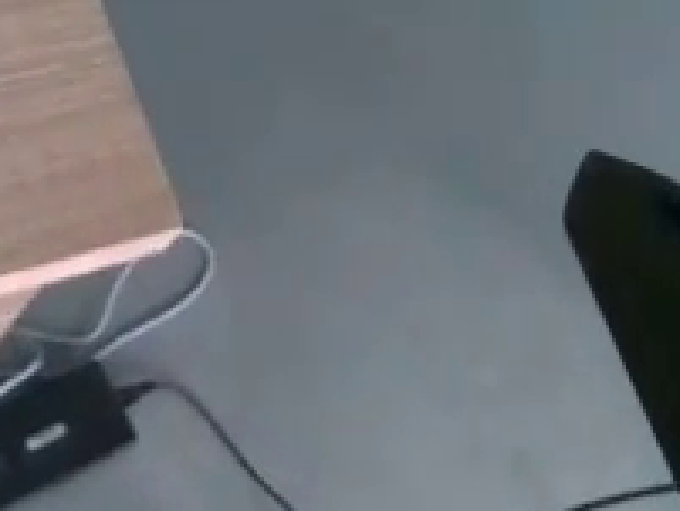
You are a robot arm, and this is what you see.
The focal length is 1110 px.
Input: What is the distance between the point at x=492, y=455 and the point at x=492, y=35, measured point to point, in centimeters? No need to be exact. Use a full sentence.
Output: The point at x=492, y=455 and the point at x=492, y=35 sit about 55 cm from each other.
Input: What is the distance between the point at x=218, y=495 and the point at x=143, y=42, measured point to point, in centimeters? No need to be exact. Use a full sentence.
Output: The point at x=218, y=495 and the point at x=143, y=42 sit about 53 cm from each other.
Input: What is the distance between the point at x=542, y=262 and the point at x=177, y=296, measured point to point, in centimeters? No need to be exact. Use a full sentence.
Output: The point at x=542, y=262 and the point at x=177, y=296 sit about 48 cm from each other.
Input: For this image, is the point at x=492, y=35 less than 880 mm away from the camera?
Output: no
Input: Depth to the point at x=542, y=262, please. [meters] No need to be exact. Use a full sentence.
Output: The point at x=542, y=262 is at a depth of 1.48 m.
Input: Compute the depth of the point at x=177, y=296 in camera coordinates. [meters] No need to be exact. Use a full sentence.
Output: The point at x=177, y=296 has a depth from the camera of 1.24 m.
